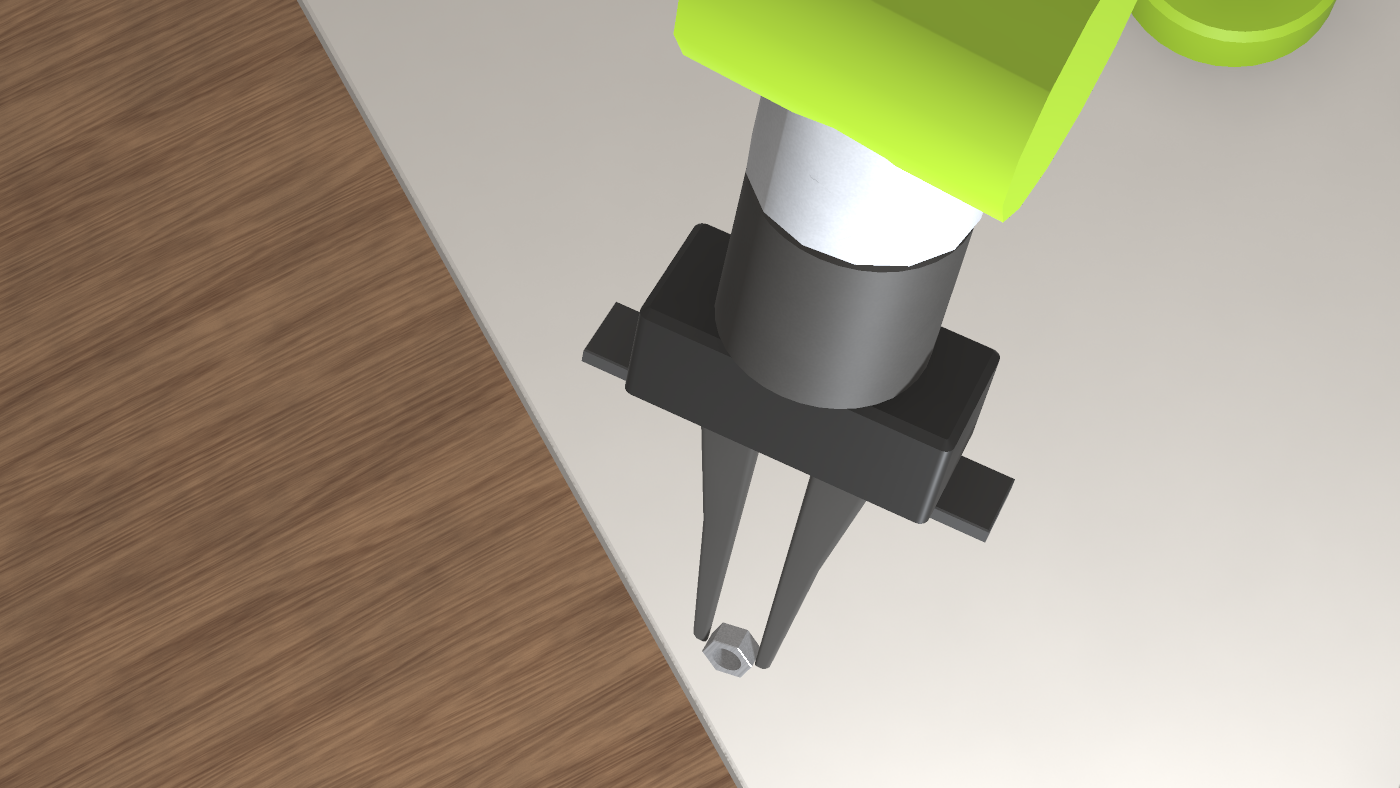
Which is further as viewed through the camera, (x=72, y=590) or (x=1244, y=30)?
(x=72, y=590)

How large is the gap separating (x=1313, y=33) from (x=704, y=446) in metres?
0.61

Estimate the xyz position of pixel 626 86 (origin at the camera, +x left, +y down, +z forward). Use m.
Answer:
(0.037, -0.154, 1.321)

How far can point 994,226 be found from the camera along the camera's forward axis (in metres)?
1.29

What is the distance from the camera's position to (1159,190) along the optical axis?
1.30 meters

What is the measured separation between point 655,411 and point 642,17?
0.691ft

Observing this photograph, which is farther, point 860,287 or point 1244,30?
point 1244,30

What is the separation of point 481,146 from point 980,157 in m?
0.70

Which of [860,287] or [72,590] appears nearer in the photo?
[860,287]

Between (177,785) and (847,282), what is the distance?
1237 millimetres

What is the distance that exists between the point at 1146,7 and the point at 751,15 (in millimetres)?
706

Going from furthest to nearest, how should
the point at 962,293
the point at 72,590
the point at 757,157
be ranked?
the point at 72,590 > the point at 962,293 > the point at 757,157

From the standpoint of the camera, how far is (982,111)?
625 mm

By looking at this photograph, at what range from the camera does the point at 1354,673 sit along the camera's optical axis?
48.00 inches

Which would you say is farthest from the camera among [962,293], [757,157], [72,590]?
[72,590]

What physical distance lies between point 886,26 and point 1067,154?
695mm

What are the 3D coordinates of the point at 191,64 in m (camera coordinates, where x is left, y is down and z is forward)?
(0.389, -0.252, 2.013)

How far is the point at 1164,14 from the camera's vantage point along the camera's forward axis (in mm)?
1296

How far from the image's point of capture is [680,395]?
77.8cm

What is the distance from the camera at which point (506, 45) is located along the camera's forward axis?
1.33 metres

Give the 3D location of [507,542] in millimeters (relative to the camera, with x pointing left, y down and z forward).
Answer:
(138, 106, 1887)

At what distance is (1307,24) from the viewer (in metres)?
1.29

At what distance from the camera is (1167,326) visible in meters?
1.28
